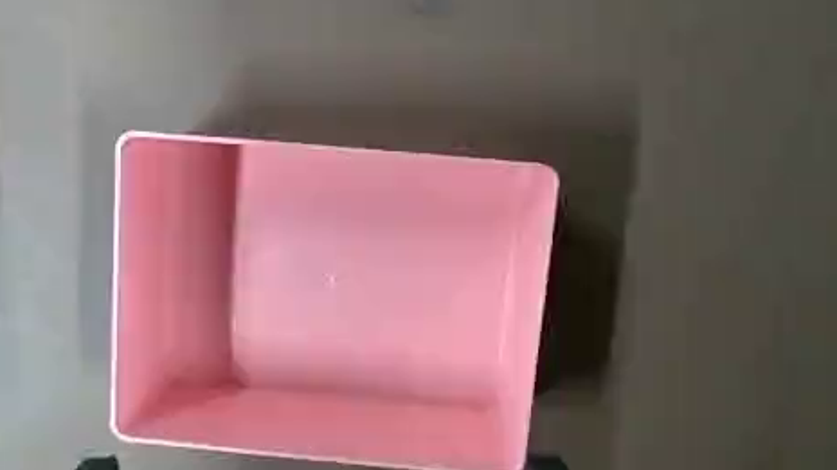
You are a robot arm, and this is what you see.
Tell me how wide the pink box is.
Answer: 32.2 cm.
